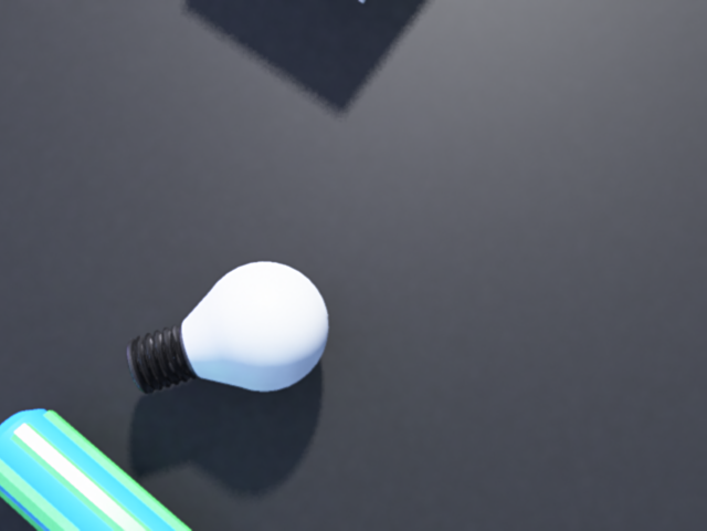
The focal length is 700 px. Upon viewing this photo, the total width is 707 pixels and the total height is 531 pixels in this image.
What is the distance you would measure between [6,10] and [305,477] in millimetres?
154

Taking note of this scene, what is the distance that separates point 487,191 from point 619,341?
0.159ft

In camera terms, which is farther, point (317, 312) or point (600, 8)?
point (600, 8)

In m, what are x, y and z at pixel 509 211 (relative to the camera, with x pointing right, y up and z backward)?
(0.040, 0.014, -0.178)

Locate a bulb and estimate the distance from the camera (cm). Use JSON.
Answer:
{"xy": [239, 334], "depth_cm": 14.8}

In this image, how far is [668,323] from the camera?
0.565 feet

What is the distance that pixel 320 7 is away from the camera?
190mm

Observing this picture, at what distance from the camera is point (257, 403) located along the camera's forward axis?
0.175m

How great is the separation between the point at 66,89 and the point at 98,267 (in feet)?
0.169

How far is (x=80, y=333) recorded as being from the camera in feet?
0.591

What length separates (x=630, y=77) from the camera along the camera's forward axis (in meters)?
0.182

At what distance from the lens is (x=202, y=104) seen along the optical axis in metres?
0.188

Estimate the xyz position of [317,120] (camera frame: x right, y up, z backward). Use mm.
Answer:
(-10, 39, -185)

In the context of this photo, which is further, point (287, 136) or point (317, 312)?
point (287, 136)

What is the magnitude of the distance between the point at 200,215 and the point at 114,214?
24 mm

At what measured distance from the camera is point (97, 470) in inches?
6.32

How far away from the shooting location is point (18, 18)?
0.195 m
